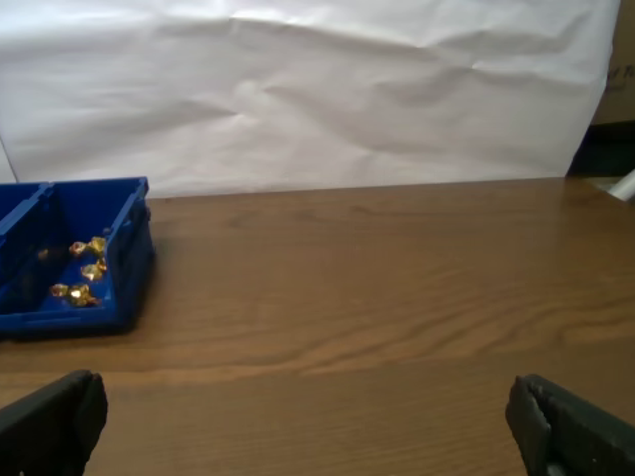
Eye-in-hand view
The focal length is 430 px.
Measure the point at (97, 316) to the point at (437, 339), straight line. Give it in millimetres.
279
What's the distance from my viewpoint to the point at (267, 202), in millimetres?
597
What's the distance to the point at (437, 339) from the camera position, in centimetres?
36.5
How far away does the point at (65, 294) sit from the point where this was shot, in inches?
15.7
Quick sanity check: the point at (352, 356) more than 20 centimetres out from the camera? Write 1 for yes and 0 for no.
1
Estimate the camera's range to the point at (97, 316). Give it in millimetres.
342
